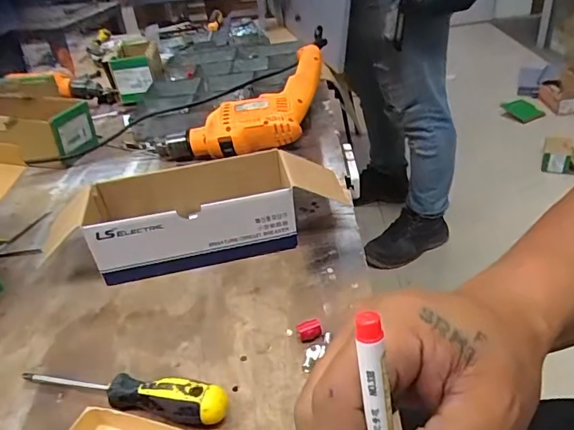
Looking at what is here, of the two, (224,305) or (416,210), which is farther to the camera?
(416,210)

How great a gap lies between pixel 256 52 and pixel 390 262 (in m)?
0.78

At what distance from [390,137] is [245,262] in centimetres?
117.0

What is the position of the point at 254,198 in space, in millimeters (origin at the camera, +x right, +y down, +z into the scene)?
(-34, -18, 505)

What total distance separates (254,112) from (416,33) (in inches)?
23.03

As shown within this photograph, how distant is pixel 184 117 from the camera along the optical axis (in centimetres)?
82.0

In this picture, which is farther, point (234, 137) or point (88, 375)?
point (234, 137)

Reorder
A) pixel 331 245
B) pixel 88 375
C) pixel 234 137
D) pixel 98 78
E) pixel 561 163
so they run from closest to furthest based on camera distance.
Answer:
pixel 88 375
pixel 331 245
pixel 234 137
pixel 98 78
pixel 561 163

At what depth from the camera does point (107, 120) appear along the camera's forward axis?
970 mm

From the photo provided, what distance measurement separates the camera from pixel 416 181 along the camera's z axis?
1.34 meters

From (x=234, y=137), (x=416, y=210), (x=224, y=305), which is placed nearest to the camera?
(x=224, y=305)

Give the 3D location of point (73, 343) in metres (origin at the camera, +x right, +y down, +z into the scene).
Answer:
(-0.205, 0.124, 0.462)

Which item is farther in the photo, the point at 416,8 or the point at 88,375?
the point at 416,8

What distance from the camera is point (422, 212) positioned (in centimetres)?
141.8

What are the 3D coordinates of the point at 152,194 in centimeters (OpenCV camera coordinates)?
(-16.2, -2.5, 58.2)

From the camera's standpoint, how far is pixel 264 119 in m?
0.72

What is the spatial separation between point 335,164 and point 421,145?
2.194 feet

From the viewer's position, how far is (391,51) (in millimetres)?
1134

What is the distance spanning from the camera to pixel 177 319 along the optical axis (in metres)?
0.48

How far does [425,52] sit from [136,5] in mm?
1407

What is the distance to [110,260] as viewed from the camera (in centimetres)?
51.4

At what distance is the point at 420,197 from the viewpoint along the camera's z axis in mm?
1376

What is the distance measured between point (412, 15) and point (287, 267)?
0.78m
